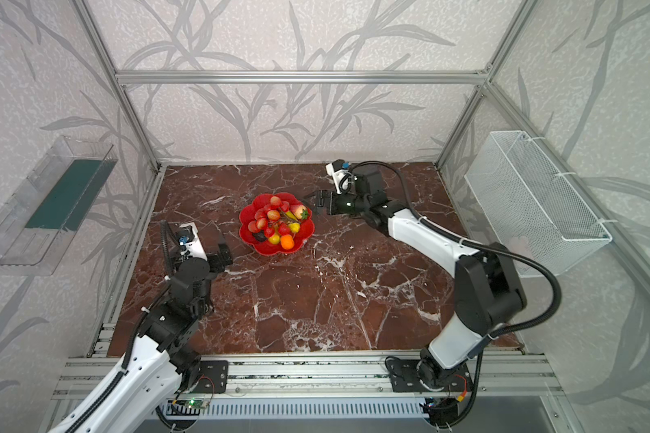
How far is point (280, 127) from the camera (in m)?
1.146
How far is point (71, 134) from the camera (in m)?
0.800
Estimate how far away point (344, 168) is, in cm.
80.5
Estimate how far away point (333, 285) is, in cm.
91.9
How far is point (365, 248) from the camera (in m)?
0.993
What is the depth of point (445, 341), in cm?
61.0
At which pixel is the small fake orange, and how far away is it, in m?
(287, 241), 0.957 m
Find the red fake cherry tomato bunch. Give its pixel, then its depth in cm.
(269, 220), 95.5 cm
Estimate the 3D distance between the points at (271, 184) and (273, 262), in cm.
33.6
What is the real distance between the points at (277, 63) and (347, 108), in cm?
30.8
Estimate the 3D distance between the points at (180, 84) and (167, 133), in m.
0.233
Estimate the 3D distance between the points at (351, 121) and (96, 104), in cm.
85.1
